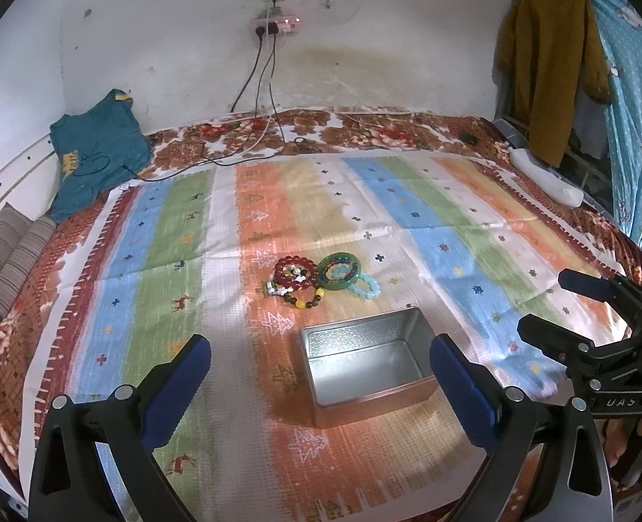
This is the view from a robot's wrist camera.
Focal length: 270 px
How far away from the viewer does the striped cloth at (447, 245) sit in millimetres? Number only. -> 484
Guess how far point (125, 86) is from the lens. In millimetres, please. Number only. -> 709
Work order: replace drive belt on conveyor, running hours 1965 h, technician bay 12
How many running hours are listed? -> 1965 h
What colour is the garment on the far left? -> Dark teal
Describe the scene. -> A multicoloured cloth is spread over a floral-patterned surface against a white wall, with a few beaded bracelets and an open metal container in the middle. Clothing lies or hangs at the sides, and cables run down from an outlet on the wall. Black gripper jaws reach in from the bottom, and another black mechanism is at the right edge.
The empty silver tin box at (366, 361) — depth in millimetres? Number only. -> 307
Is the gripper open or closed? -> The gripper at the bottom is open.
